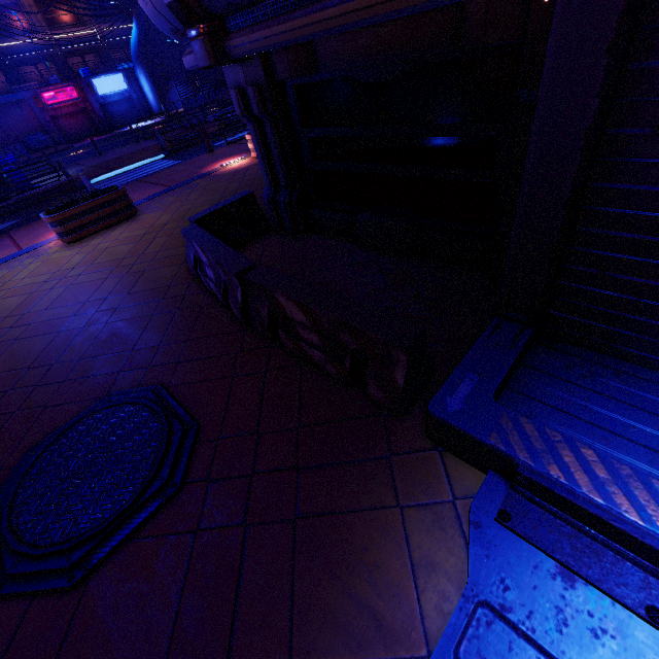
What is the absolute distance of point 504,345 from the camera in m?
3.22

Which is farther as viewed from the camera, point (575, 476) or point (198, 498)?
point (198, 498)

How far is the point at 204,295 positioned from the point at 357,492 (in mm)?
4399

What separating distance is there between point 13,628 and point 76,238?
9.54 meters

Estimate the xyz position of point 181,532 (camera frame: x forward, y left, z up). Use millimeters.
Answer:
(2893, 1297, -1785)

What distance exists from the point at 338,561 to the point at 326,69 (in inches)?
237

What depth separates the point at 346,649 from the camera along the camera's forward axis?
2.15 m

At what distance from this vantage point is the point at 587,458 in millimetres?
2326

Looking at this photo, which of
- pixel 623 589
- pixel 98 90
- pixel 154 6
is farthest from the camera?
pixel 98 90

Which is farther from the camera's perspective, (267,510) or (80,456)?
(80,456)

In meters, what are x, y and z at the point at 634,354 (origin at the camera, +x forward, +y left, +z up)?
(3.02, -2.80, -0.23)

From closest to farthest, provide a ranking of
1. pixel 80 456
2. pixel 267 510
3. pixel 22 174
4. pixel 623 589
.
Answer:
1. pixel 623 589
2. pixel 267 510
3. pixel 80 456
4. pixel 22 174

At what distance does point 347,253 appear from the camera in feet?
19.8

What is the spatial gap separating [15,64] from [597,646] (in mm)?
56055

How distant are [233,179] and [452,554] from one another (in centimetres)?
1197

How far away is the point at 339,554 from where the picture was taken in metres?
2.55

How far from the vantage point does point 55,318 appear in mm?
6250

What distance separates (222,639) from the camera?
2.30 meters

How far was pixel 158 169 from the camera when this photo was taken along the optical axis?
16062mm

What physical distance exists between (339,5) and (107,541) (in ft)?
18.7

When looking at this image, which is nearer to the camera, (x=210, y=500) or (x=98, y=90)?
(x=210, y=500)

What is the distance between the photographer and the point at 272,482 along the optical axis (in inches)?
121

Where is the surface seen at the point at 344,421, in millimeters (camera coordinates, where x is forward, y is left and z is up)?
(3422, -155, -957)
